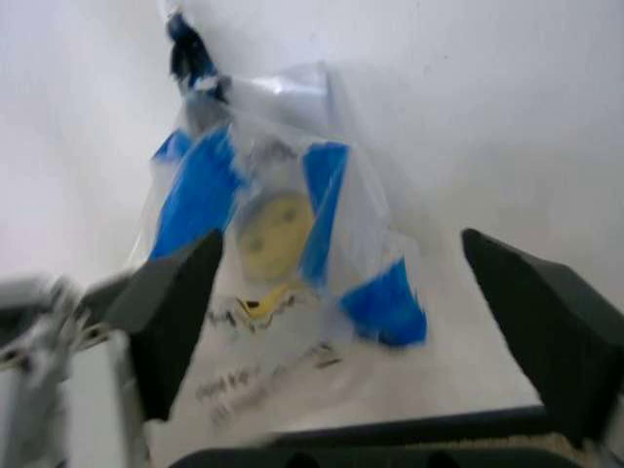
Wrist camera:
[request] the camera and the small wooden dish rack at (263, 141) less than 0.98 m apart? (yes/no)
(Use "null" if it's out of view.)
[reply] null
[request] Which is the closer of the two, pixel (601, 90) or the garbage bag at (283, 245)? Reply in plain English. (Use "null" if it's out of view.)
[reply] Pixel (601, 90) and the garbage bag at (283, 245) differ in depth, and the closer of them is pixel (601, 90).
